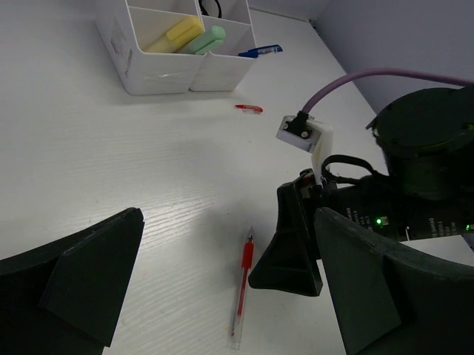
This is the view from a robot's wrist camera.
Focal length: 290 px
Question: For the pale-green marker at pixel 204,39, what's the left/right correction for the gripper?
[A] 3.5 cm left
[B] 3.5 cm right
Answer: [A] 3.5 cm left

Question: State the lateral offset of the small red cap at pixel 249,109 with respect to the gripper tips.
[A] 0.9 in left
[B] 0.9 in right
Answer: [B] 0.9 in right

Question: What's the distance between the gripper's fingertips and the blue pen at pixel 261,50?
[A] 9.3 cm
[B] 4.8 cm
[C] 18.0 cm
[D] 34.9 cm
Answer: [D] 34.9 cm

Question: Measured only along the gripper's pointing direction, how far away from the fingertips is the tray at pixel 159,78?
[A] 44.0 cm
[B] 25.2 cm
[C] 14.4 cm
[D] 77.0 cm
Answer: [B] 25.2 cm

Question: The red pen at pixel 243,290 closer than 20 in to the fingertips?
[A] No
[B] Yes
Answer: [B] Yes

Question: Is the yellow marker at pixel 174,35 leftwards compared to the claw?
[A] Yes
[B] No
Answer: [A] Yes

